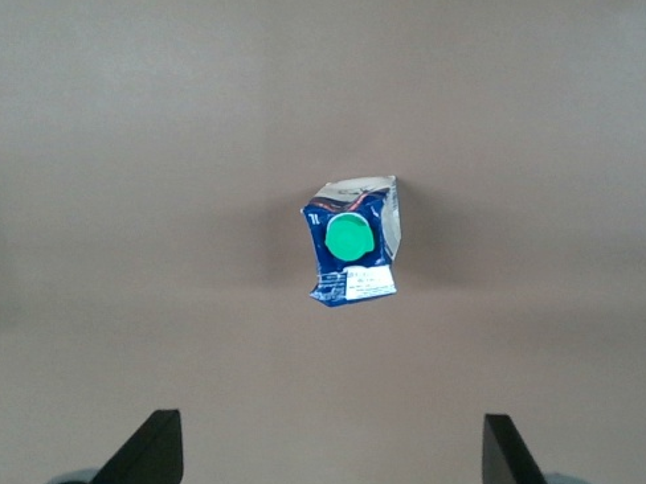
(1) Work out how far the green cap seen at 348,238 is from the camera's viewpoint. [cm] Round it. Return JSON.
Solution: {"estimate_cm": 36}
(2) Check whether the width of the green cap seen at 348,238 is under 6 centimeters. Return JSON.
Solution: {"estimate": true}
